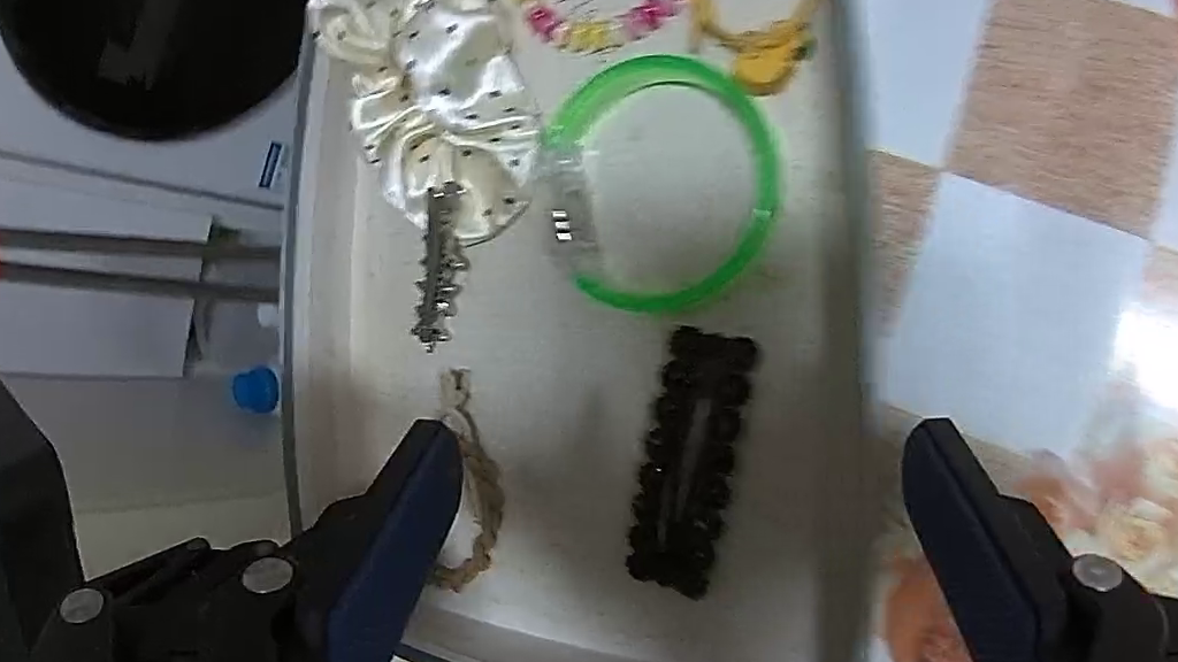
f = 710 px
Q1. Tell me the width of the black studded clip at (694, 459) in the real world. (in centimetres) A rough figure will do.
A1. About 3 cm, judging by the image.

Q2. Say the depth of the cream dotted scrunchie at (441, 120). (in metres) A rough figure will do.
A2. 0.22 m from the camera.

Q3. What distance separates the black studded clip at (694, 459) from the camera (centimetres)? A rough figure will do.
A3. It's roughly 20 cm from the lens.

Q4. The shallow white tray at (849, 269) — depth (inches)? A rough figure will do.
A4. It's 8 in away.

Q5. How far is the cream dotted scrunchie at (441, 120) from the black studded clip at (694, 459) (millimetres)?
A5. I'd say 132 mm.

